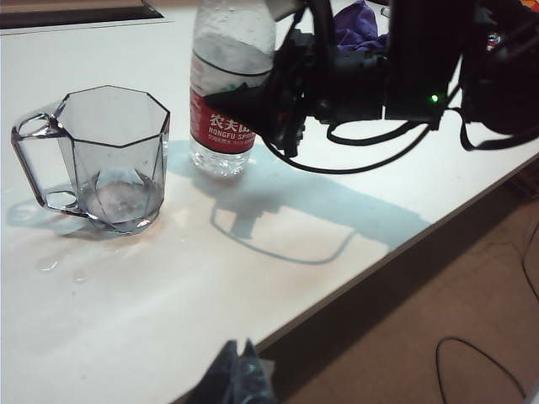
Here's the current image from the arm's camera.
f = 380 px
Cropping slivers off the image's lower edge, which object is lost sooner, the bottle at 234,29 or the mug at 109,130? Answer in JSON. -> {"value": "the mug"}
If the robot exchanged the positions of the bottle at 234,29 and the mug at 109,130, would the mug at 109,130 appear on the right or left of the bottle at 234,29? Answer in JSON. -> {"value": "right"}
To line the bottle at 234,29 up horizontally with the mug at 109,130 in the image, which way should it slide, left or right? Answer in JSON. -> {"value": "left"}
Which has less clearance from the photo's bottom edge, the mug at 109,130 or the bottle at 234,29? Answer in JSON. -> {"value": "the mug"}
